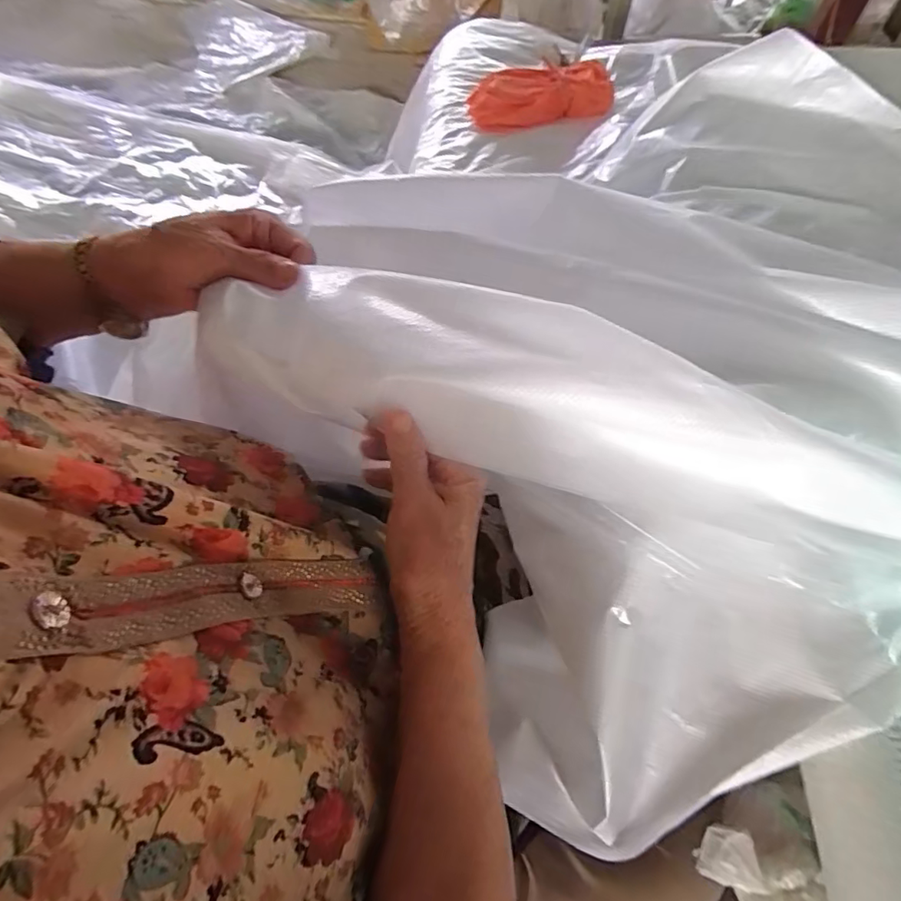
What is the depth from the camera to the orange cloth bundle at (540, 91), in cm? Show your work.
Opposite edges: (467, 106), (613, 84)
Actual size across the view ~ 25.5 cm
Size in the image = sqrt((613 - 467)**2 + (106 - 84)**2) = 148 px
Focal length ~ 530 px
Distance = focal length * actual size / size in the image = 530 * 25.5 / 148 = 91.3 cm
